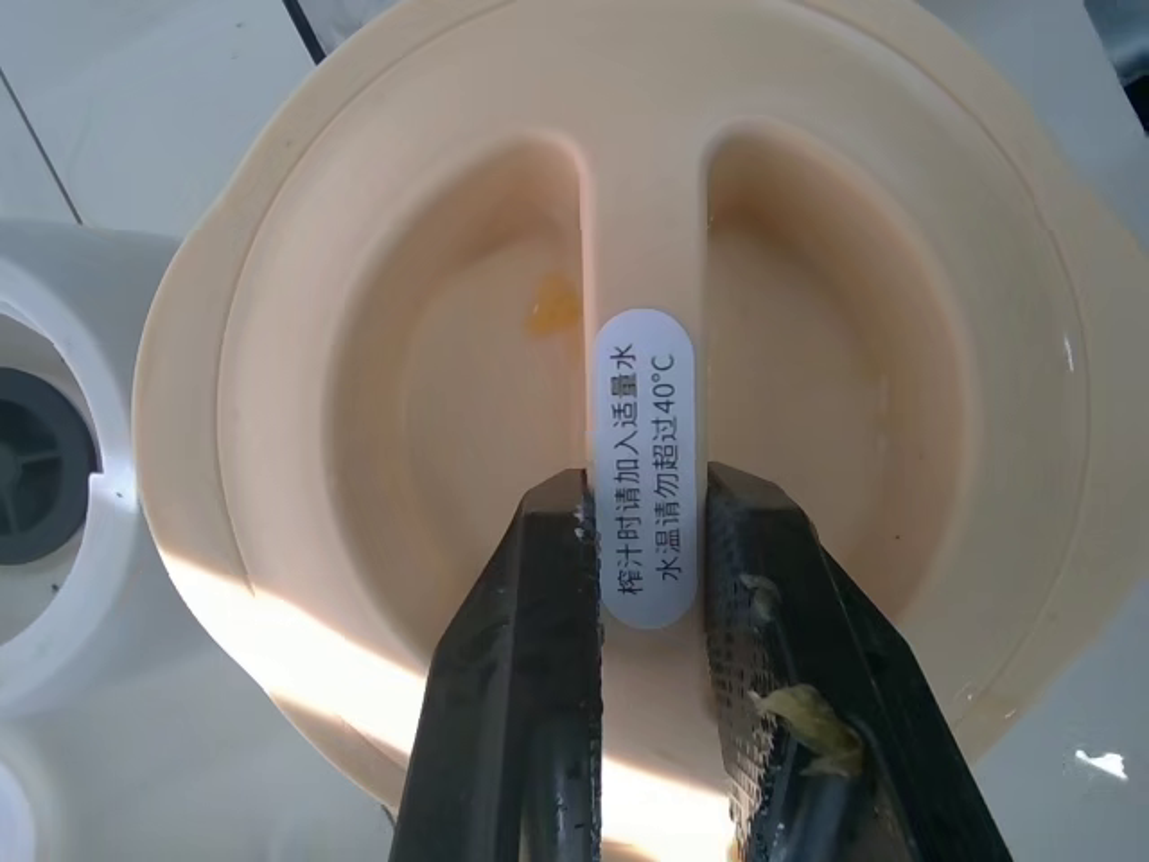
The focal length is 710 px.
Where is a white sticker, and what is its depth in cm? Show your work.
Pixel: (647, 466)
Opposite edges: (643, 309), (648, 627)
Size in the image = sqrt((648 - 643)**2 + (627 - 309)**2) = 318 px
Real size ~ 4.0 cm
Distance = focal length * real size / size in the image = 710 * 4.0 / 318 = 8.9 cm
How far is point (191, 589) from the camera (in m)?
0.104
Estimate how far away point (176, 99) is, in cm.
29.3
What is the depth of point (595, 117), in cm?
9.6
